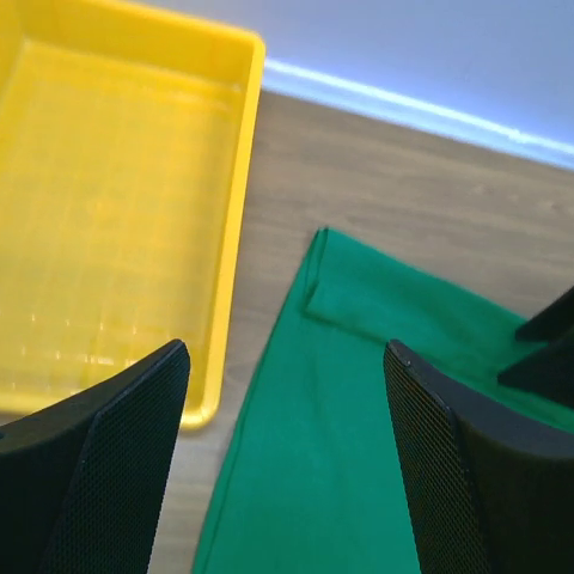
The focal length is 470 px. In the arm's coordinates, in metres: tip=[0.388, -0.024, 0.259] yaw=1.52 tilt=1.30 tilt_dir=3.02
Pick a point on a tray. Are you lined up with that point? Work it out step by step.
Tray: pixel (86, 126)
Where the gripper would land if lowered straight down: (219, 433)
Gap right in the picture ≈ -0.143 m
Gap up in the picture ≈ 0.276 m
Picture right, in the arm's axes = (cos(yaw), sin(yaw)) = (cos(1.52), sin(1.52)) = (0.051, 0.999)
Picture up, in the arm's axes = (-sin(yaw), cos(yaw)) = (-0.999, 0.051)
Move = gap right · picture right + gap up · picture up = -0.143 · (0.051, 0.999) + 0.276 · (-0.999, 0.051) = (-0.283, -0.129) m
New position = tip + move = (0.388, -0.024) + (-0.283, -0.129) = (0.105, -0.153) m
Length of the move = √((-0.283)² + (-0.129)²) = 0.311 m
Lined up (within 0.02 m)? 0.311 ≥ 0.02, so no
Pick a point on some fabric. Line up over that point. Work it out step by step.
Fabric: pixel (309, 499)
Where the gripper would land if lowered straight down: (219, 433)
Gap right in the picture ≈ 0.074 m
Gap up in the picture ≈ -0.049 m
Picture right, in the arm's axes = (cos(yaw), sin(yaw)) = (cos(1.52), sin(1.52)) = (0.051, 0.999)
Picture up, in the arm's axes = (-sin(yaw), cos(yaw)) = (-0.999, 0.051)
Move = gap right · picture right + gap up · picture up = 0.074 · (0.051, 0.999) + (-0.049) · (-0.999, 0.051) = (0.053, 0.071) m
New position = tip + move = (0.388, -0.024) + (0.053, 0.071) = (0.441, 0.047) m
Length of the move = √(0.053² + 0.071²) = 0.089 m
Lined up already (within 0.02 m)? 0.089 ≥ 0.02, so no
